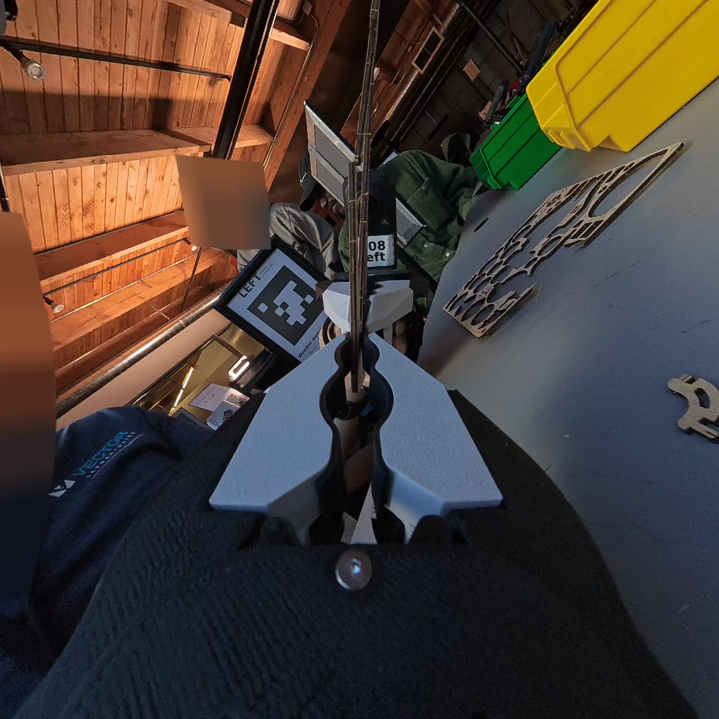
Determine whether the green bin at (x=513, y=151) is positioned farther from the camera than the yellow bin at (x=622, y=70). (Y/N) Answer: Y
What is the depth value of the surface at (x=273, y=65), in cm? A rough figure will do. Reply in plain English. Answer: Measured from the camera, the surface at (x=273, y=65) is 402 cm away.
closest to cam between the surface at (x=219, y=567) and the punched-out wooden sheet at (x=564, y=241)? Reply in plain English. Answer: Comparing the surface at (x=219, y=567) and the punched-out wooden sheet at (x=564, y=241), the smaller distance from the camera belongs to the surface at (x=219, y=567).
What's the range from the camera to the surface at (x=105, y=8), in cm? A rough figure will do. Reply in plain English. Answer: Relative to the camera, the surface at (x=105, y=8) sits at a depth of 219 cm.
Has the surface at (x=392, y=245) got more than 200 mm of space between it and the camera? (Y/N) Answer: Y
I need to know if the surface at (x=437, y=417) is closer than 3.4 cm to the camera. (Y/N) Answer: N
